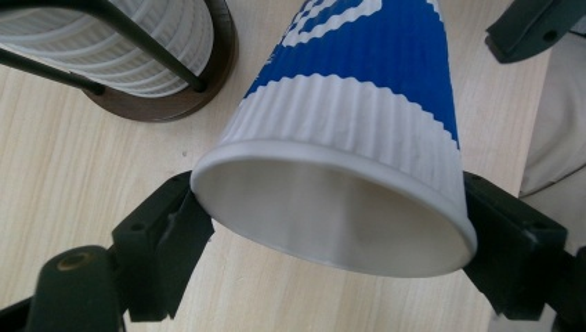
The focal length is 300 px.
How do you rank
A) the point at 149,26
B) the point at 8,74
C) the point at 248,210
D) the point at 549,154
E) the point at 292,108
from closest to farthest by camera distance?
1. the point at 292,108
2. the point at 248,210
3. the point at 149,26
4. the point at 8,74
5. the point at 549,154

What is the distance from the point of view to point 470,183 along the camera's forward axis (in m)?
0.07

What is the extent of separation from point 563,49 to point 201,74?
1.094 ft

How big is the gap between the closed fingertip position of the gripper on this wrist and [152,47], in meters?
0.09

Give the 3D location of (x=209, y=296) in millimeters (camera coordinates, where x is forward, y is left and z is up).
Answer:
(203, 57, -89)

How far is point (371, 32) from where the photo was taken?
6.8cm

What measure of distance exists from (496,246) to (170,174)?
7.35 inches

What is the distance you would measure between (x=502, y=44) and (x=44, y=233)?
26.6cm

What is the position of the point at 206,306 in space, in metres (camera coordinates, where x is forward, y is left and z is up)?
(0.203, 0.059, -0.095)

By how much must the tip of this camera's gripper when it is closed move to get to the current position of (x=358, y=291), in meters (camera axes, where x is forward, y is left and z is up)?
(0.092, -0.035, -0.079)

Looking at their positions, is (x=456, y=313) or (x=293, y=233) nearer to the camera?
(x=293, y=233)

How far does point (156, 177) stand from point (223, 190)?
136mm

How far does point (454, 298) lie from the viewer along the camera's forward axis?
20.8 centimetres

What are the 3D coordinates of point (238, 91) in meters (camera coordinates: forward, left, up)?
(0.201, 0.037, 0.050)

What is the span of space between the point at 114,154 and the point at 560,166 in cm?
38.5

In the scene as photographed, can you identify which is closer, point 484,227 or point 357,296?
point 484,227

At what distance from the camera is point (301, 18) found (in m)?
0.08

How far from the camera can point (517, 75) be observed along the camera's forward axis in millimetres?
210

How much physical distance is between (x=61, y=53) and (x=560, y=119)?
1.225 ft

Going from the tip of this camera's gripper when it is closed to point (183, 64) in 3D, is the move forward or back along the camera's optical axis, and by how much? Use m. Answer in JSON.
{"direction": "forward", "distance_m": 0.047}

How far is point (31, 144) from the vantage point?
19.7 centimetres

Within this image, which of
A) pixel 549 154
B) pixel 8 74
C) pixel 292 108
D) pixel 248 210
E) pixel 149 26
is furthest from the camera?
pixel 549 154

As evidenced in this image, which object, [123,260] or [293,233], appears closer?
[123,260]

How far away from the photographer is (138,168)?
0.655ft

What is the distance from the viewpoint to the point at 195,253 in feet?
0.28

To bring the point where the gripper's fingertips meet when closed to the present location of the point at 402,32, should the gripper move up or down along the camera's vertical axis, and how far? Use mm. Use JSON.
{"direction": "up", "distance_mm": 39}

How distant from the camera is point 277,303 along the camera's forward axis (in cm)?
20.4
